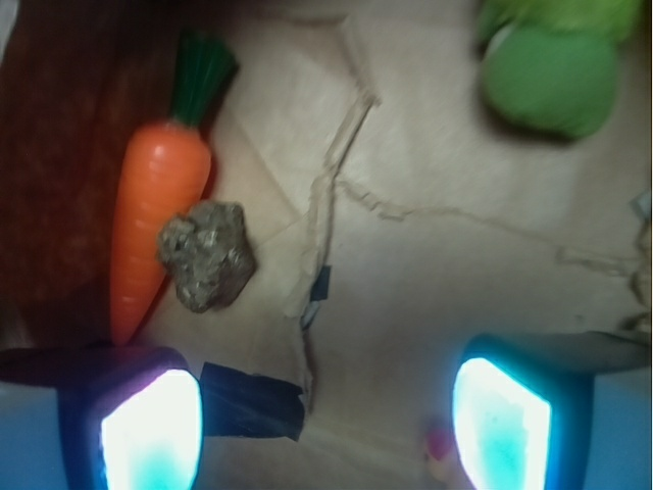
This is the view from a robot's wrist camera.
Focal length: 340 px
Q1. At which pixel can you see a green plush toy, and how far away, in mm?
A1. (550, 70), 81 mm

Q2. Estimate depth: the spot at (405, 468). (in mm) Digits only.
A2. 126

Q3. The spot at (361, 251) — depth? (in mm) Digits only.
A3. 124

Q4. How far into the scene is the rock, counting from the camera? (in mm) Digits only.
A4. 115

